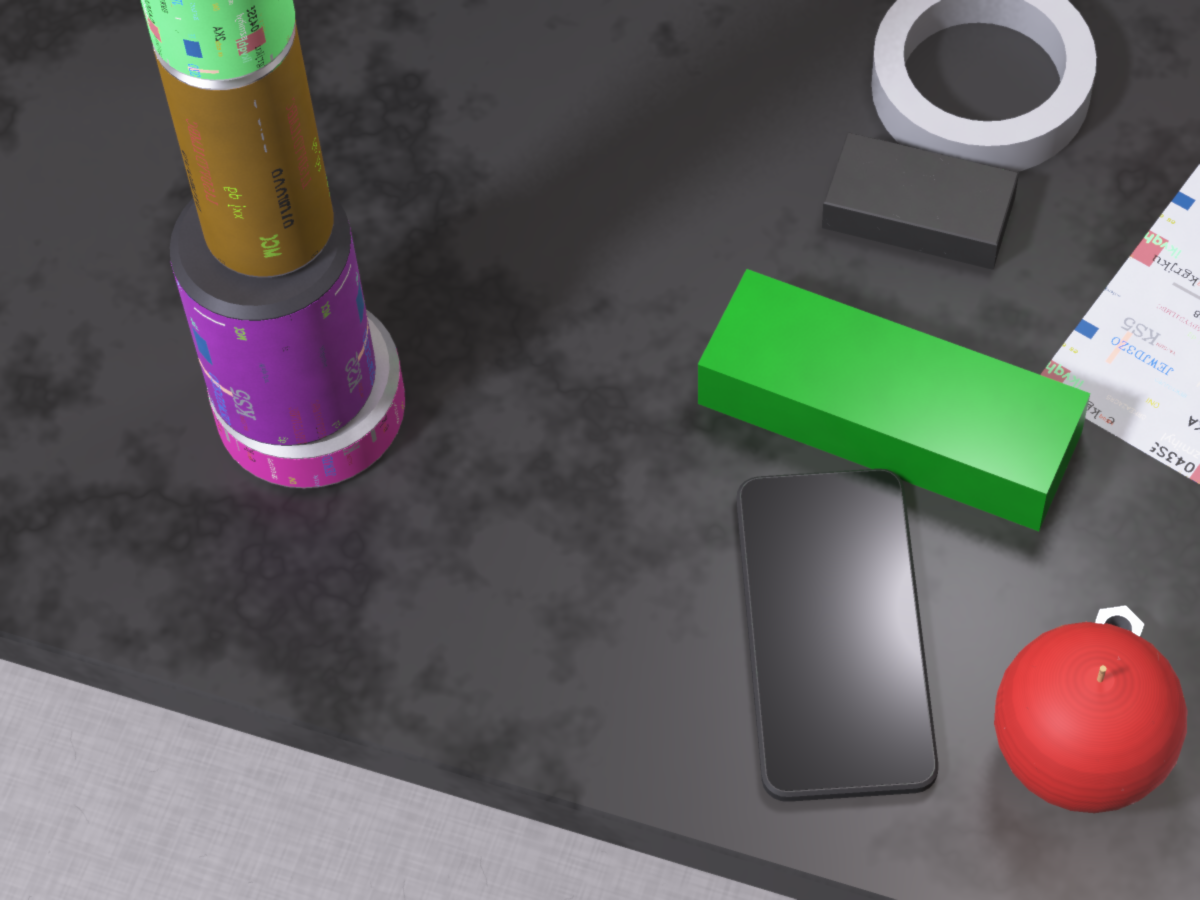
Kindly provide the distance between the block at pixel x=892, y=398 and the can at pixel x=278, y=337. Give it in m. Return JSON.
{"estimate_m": 0.27}

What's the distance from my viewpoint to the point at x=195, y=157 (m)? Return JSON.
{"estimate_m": 1.12}

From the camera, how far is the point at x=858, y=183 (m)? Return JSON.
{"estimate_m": 1.35}

